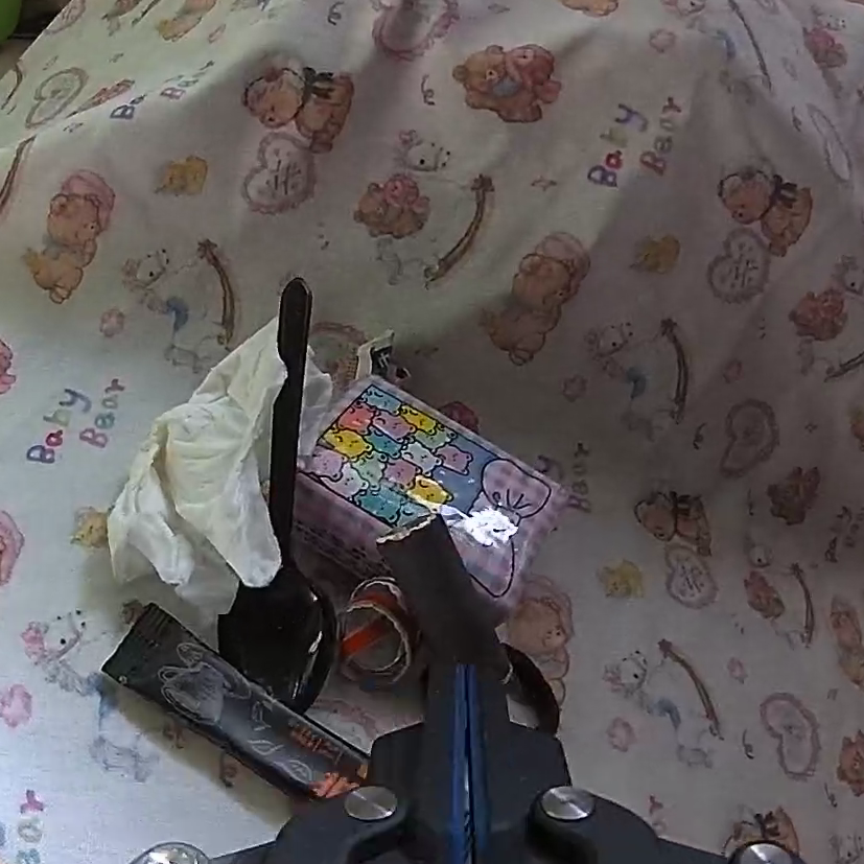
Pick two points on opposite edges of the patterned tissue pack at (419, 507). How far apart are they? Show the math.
True size: about 6.7 cm
Opposite edges: (315, 445), (527, 571)
Apparent size = sqrt((527 - 315)^2 + (571 - 445)^2) = 247 px
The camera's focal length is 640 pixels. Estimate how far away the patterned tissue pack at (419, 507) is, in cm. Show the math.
Distance = focal length * true size / apparent size = 640 * 6.7 / 247 = 17.4 cm
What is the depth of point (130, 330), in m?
0.19
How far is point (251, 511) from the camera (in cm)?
15.0
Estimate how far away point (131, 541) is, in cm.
14.8
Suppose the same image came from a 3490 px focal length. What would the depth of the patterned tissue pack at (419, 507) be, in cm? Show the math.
Distance = focal length * true size / apparent size = 3490 * 6.7 / 247 = 94.7 cm
